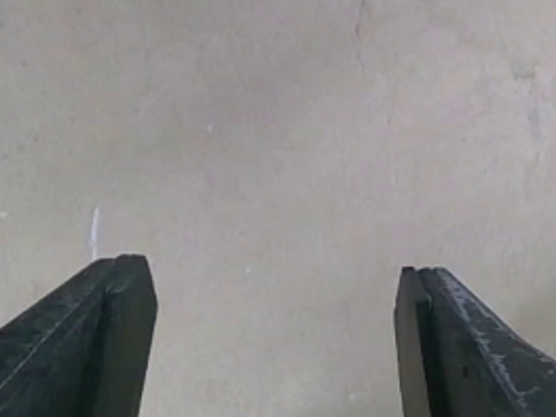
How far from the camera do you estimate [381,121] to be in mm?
384

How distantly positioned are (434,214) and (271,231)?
7.4 centimetres

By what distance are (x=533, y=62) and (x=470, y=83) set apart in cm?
3.6

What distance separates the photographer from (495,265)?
1.323ft

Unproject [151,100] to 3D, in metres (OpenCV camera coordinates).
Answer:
(-0.048, -0.042, 0.351)

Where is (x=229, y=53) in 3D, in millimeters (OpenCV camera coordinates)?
(-19, -62, 361)

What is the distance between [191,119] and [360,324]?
0.360 feet

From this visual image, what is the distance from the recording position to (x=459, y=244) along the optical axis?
1.303 ft

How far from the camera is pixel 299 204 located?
0.372 m

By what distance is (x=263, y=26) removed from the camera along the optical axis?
366mm

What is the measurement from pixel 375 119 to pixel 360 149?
1.4 cm

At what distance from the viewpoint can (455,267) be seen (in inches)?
15.62

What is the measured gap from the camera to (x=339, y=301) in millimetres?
378

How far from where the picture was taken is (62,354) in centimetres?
10.2

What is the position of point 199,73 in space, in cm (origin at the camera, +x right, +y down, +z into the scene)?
(-3.0, -5.3, 35.7)

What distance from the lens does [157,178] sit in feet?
1.156

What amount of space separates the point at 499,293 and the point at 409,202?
60 mm
